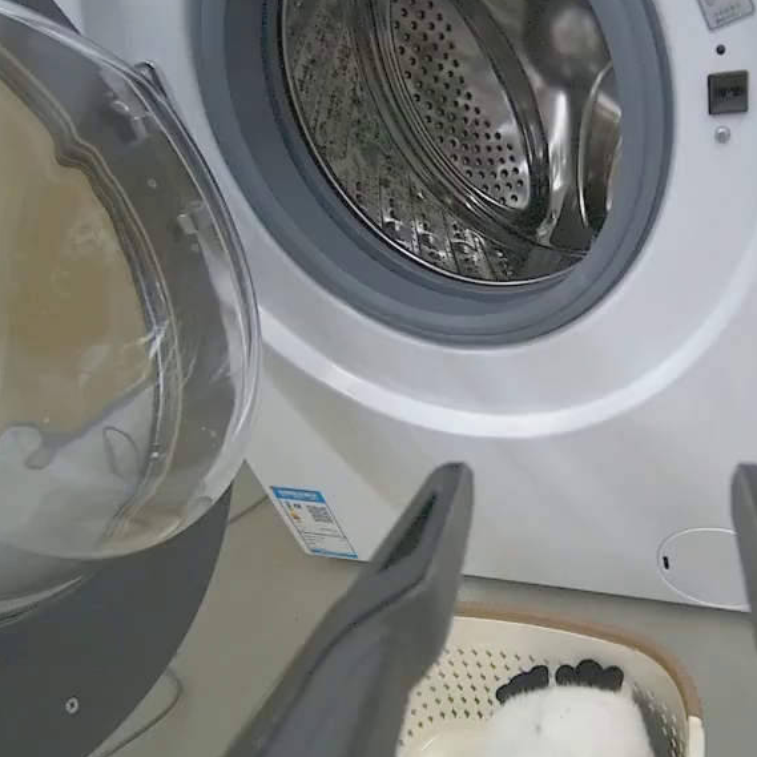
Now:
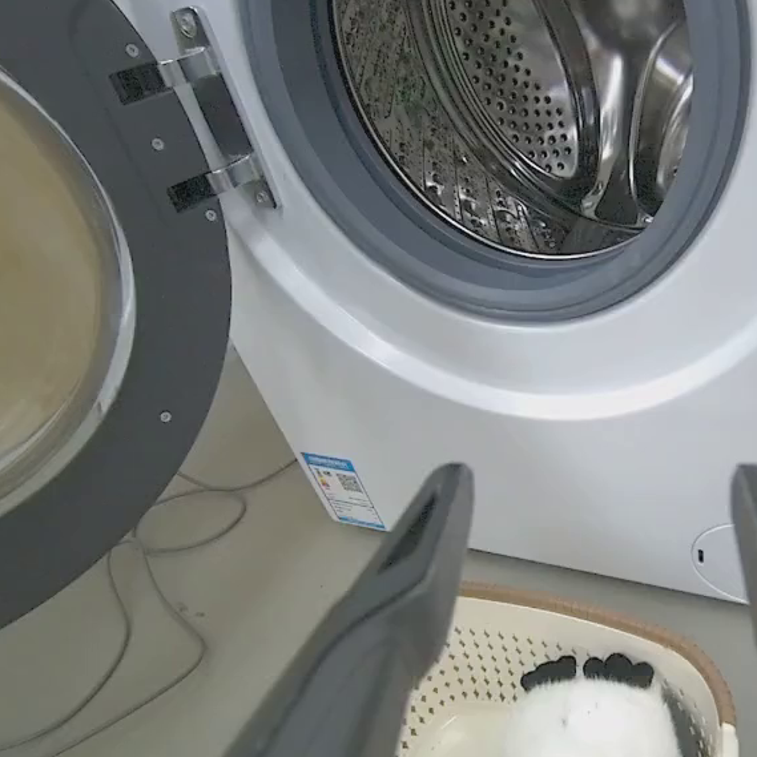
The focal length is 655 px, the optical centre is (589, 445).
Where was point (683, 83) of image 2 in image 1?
[621, 115]
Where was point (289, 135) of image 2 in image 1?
[247, 178]
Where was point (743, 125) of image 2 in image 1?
[670, 152]
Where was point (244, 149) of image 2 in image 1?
[203, 193]
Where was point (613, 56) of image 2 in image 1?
[557, 93]
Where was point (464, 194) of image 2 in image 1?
[422, 229]
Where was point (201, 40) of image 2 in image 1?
[159, 92]
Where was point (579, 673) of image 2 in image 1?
[551, 681]
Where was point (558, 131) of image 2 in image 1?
[509, 165]
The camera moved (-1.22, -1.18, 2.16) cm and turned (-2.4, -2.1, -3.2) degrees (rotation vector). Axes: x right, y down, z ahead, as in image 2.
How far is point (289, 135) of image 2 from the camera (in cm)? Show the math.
Same point in image 1: (247, 178)
Lens distortion: small
With the camera's turn undone = (247, 178) rotated by (2.4, 2.1, 3.2) degrees = (287, 132)
Disparity in y = 132 − 135 = -3 px, too small to triangulate
Depth by eye ≈ 47.5 cm
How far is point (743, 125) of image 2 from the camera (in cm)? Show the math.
Same point in image 1: (670, 152)
Lens distortion: small
With the camera's turn undone = (670, 152) rotated by (2.4, 2.1, 3.2) degrees = (714, 122)
Disparity in x = 714 − 743 = -29 px
Pixels from centre = 714 − 589 = 125 px
Depth = (focal length × move right − pixels from centre × move ahead) ÷ disparity = (655 × (-1.22) − 125 × 2.16) ÷ (-29) = (-799.1 − 270) ÷ (-29) = -1069.1 ÷ (-29) = 36.9 cm
